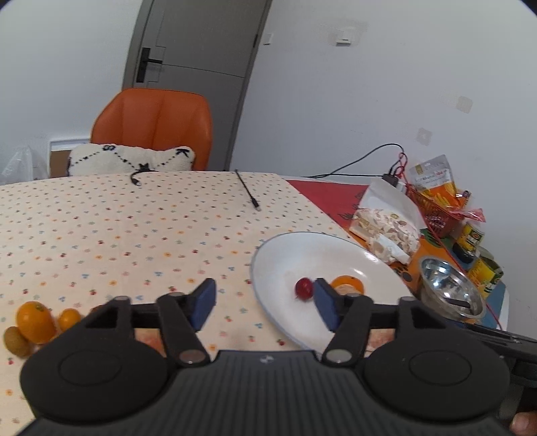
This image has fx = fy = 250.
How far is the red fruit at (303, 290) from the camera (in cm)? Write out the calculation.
Physical size ≈ 2.7 cm
Edge pixels: (303, 277), (303, 301)
Size in the image = 301 − 277 = 24 px
Depth = focal length × physical size ÷ size in the image = 250 × 2.7 ÷ 24 = 28.1 cm
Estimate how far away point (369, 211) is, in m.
0.441
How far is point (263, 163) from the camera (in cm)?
153.2
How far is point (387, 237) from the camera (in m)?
0.421
